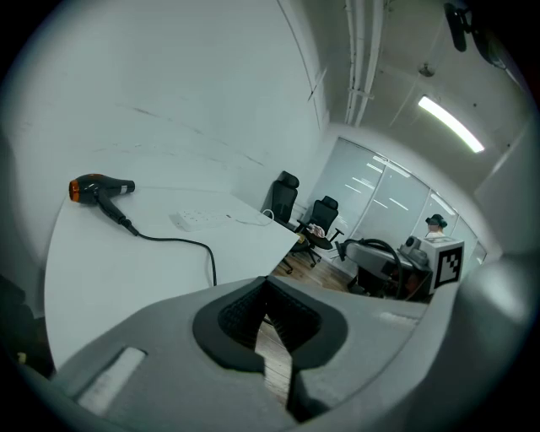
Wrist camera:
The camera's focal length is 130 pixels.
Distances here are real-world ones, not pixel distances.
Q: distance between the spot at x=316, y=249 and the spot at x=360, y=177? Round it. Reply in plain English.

Best guess: 6 ft.

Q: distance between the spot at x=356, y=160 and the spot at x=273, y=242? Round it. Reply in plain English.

Best guess: 9 ft.

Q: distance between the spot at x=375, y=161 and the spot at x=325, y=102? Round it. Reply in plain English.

Best guess: 5 ft.

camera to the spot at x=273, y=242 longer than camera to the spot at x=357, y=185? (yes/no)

no

